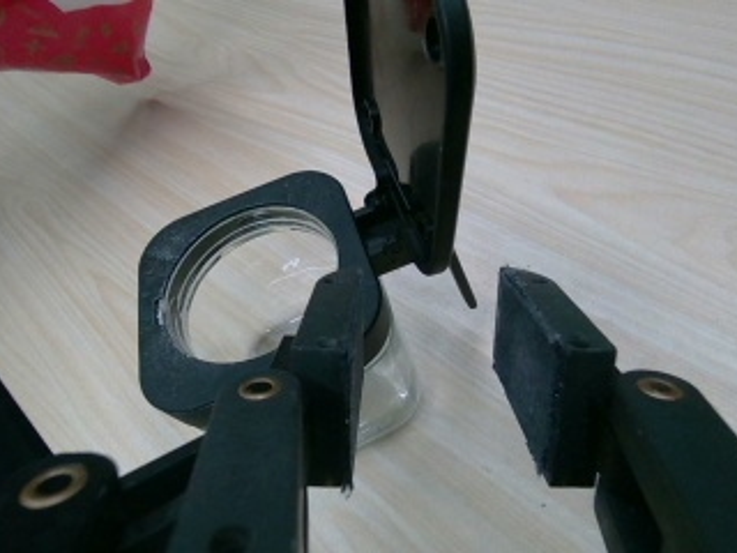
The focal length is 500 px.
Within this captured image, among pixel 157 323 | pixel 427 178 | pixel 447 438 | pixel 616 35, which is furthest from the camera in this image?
pixel 616 35

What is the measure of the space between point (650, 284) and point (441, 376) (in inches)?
3.87

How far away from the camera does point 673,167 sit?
23.8 centimetres

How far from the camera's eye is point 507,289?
9.6 cm

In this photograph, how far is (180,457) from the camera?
0.222 ft

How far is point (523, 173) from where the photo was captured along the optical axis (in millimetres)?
258

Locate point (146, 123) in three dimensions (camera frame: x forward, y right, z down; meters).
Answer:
(0.364, -0.159, -0.110)

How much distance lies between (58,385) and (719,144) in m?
0.35

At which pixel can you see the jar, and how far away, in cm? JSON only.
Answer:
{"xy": [247, 286], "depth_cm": 26.0}

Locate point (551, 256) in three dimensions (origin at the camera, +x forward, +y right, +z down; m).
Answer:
(0.227, 0.085, -0.009)

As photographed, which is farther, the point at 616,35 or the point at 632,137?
the point at 616,35

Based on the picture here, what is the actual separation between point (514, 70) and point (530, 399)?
0.27 metres

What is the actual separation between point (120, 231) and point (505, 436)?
0.25 m

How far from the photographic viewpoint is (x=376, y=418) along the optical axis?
20.3 cm

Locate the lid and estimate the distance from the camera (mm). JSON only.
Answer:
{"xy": [420, 127], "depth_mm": 114}

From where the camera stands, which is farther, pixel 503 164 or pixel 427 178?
pixel 503 164

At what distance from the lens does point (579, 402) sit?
7.4cm

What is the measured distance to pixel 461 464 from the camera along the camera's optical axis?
0.621 ft

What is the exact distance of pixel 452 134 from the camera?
95 millimetres
